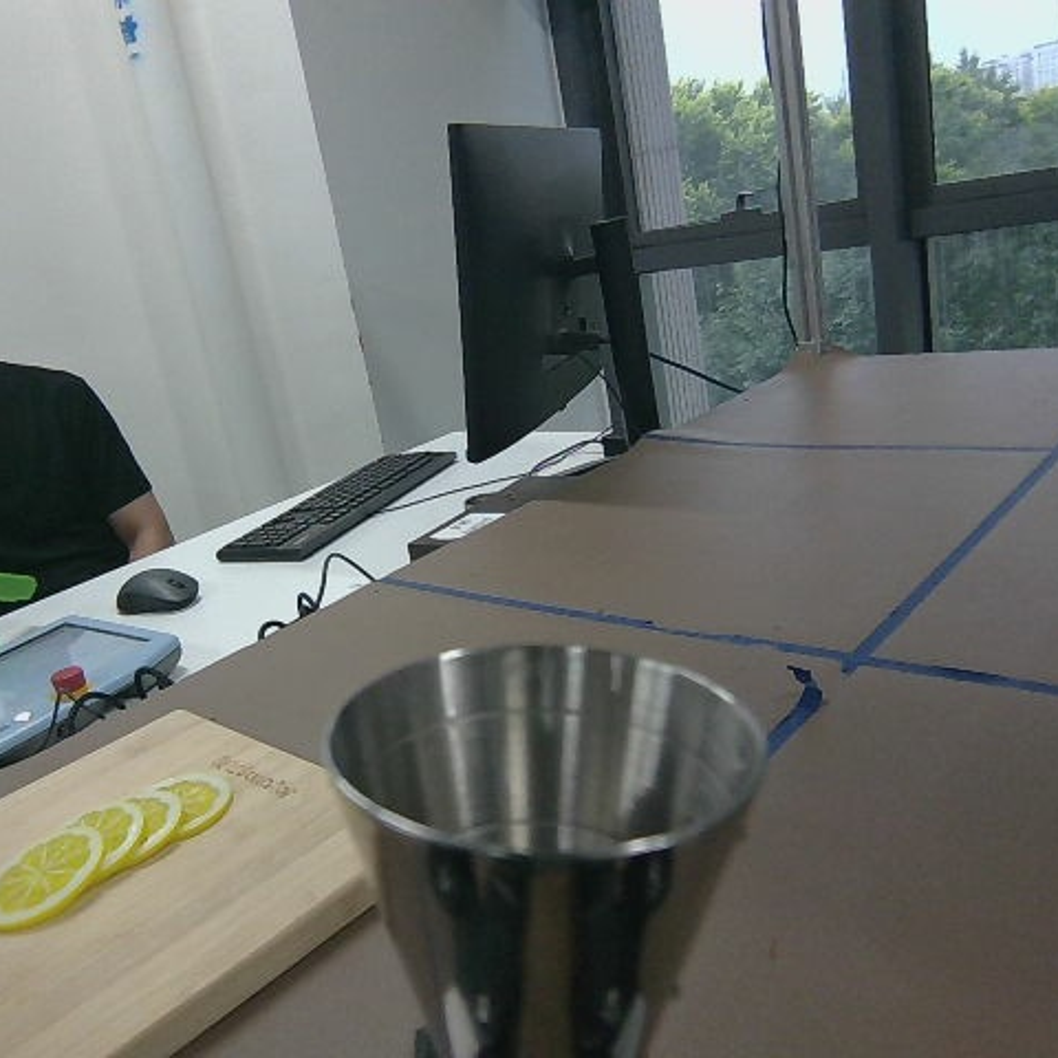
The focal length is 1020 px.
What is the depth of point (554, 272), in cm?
116.5
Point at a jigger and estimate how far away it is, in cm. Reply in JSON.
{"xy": [508, 913], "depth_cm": 19.1}
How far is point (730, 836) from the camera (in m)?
0.197
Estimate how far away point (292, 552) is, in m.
1.300
